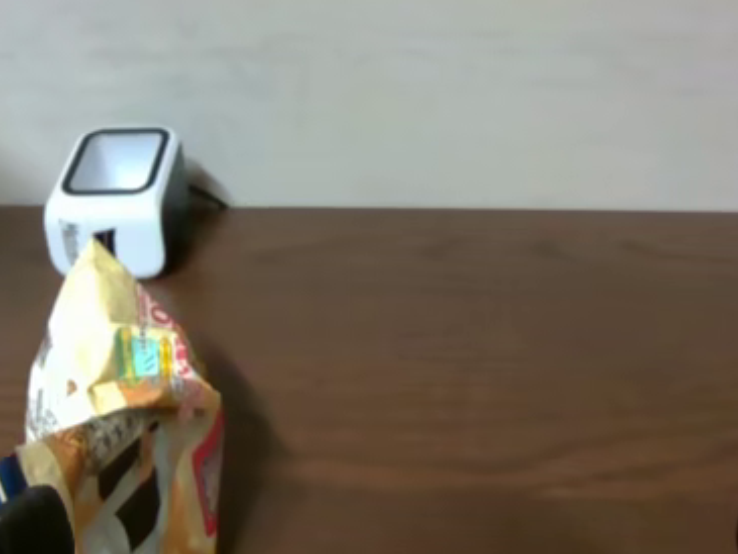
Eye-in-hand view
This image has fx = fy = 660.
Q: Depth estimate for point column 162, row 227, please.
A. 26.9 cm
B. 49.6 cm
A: B. 49.6 cm
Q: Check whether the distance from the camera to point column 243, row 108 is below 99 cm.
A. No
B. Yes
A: B. Yes
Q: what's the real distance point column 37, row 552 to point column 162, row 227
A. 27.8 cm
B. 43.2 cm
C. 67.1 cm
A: B. 43.2 cm
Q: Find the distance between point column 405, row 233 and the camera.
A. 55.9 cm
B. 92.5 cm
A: A. 55.9 cm
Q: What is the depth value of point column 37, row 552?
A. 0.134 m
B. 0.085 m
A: B. 0.085 m
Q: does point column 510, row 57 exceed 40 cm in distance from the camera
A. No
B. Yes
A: B. Yes
